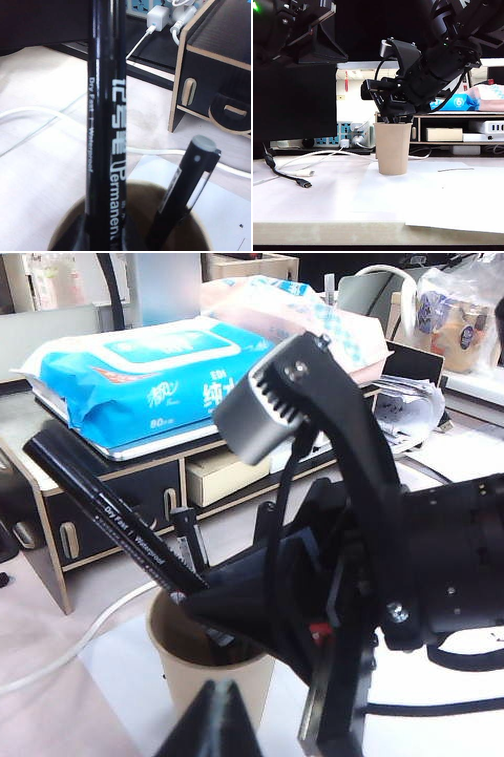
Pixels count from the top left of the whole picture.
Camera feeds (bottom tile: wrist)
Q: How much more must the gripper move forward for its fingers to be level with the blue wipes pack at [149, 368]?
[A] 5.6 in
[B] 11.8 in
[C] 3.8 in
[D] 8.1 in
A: B
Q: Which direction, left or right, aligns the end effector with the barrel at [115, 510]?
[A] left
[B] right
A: A
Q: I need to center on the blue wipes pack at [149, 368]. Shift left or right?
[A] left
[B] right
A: A
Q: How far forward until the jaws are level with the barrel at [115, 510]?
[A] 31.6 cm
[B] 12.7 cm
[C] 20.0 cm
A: B
